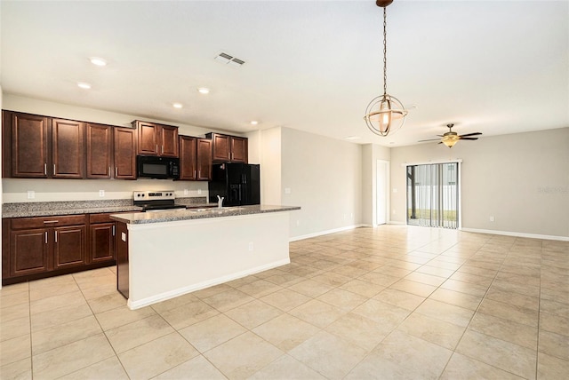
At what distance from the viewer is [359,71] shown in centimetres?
313

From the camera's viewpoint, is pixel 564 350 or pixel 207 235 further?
pixel 207 235

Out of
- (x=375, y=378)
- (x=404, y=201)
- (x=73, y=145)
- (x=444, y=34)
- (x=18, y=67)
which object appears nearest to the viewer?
(x=375, y=378)

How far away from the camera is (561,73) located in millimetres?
3197

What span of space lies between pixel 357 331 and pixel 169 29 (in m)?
3.08

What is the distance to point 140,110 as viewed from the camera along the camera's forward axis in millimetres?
4641

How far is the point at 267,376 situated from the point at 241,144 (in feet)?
17.0

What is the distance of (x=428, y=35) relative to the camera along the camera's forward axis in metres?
2.42

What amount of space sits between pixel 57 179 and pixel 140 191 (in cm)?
121

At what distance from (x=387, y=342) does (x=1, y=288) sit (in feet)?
14.9

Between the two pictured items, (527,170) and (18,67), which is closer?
(18,67)

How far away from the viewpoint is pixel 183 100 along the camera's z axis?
13.6 ft

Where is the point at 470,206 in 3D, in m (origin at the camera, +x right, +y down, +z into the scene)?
(5.08, 0.45, 7.32)

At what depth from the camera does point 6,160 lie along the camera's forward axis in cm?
365

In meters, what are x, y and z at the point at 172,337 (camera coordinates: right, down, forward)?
(-0.93, 1.23, 2.24)

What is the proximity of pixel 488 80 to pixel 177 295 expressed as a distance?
4628 mm

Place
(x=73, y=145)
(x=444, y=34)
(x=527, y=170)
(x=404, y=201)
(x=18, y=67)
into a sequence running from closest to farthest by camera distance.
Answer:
(x=444, y=34)
(x=18, y=67)
(x=73, y=145)
(x=527, y=170)
(x=404, y=201)

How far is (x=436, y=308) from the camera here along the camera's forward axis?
275 centimetres

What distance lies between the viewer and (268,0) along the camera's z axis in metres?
1.96

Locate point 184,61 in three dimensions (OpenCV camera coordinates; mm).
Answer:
(-1075, -1381, 2887)

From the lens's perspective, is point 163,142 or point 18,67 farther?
point 163,142

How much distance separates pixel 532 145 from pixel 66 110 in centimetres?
966

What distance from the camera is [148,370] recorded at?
183cm
